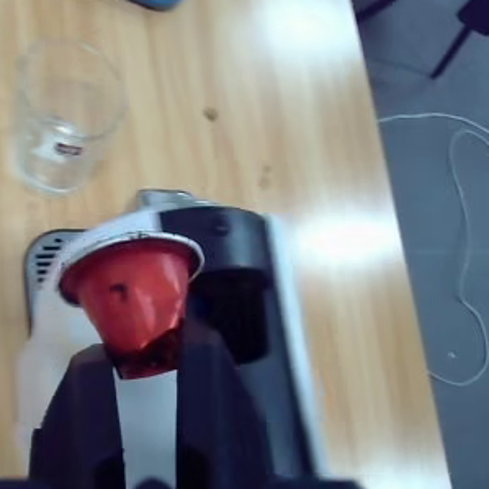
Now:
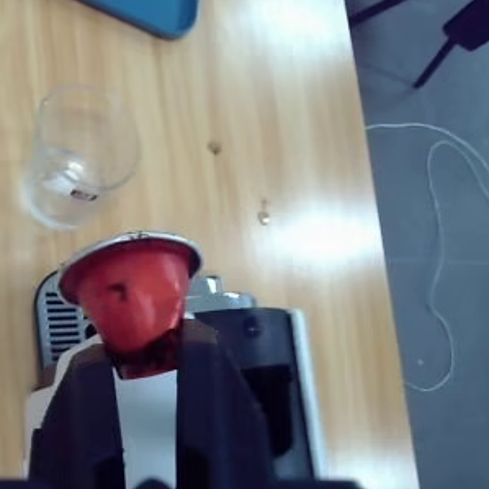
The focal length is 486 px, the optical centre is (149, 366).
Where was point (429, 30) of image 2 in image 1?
[443, 18]
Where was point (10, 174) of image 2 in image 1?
[0, 142]
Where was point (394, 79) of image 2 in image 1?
[410, 70]
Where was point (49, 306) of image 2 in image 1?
[39, 268]
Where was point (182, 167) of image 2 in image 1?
[176, 134]
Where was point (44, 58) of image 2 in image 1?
[33, 30]
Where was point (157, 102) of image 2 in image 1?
[149, 70]
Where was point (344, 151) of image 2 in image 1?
[347, 116]
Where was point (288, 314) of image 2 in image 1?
[260, 219]
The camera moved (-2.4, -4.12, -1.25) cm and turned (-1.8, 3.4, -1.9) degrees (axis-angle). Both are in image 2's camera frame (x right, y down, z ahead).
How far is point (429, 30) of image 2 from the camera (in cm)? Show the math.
Same point in image 1: (443, 18)
Lens distortion: too large to triangulate
Depth ≈ 195.2 cm
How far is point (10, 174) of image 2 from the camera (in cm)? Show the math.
Same point in image 1: (0, 142)
Lens distortion: small
With the camera's turn undone = (0, 142) rotated by (1.8, -3.4, 1.9) degrees = (-27, 113)
Parallax in y = 113 - 174 = -61 px
Pixels from centre = 113 - 366 = -253 px
Depth = (focal length × move down - pixels from centre × move ahead) / parallax = (486 × (-4.12) - (-253) × (-1.25)) / (-61) = (-2002.32 - 316.25) / (-61) = -2318.57 / (-61) = 38.0 cm
